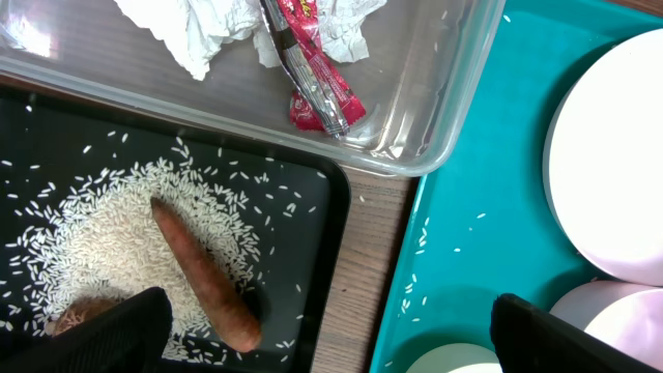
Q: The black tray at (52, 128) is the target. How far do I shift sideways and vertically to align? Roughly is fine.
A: 20 cm to the left and 1 cm up.
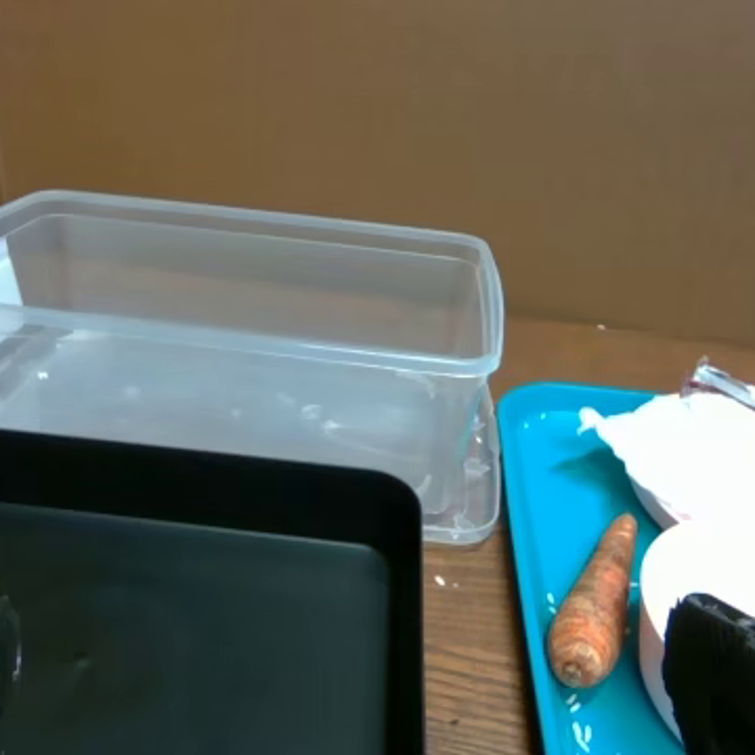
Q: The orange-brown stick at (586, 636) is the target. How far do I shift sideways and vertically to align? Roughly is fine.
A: 10 cm to the right and 14 cm down.
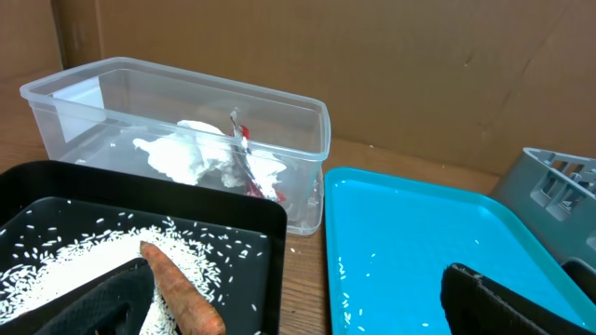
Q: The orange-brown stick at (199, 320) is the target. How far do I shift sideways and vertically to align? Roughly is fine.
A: 7 cm to the left and 12 cm down.
